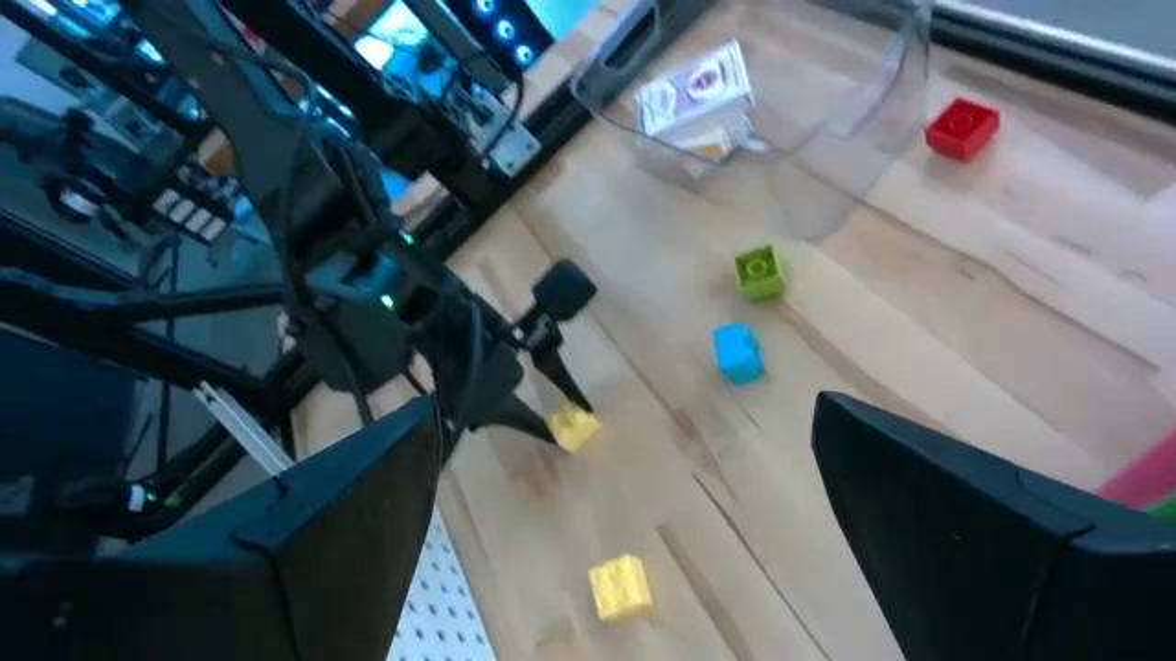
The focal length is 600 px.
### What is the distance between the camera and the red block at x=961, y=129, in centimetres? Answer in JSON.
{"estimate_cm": 40.0}

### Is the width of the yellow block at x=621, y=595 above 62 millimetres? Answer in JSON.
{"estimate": false}

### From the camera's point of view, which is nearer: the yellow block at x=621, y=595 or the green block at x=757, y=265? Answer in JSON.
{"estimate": "yellow block"}

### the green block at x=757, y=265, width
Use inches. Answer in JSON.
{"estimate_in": 1.3}

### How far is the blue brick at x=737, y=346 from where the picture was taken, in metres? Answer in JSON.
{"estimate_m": 0.407}

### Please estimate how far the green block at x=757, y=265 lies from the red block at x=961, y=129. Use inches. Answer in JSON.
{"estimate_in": 6.3}

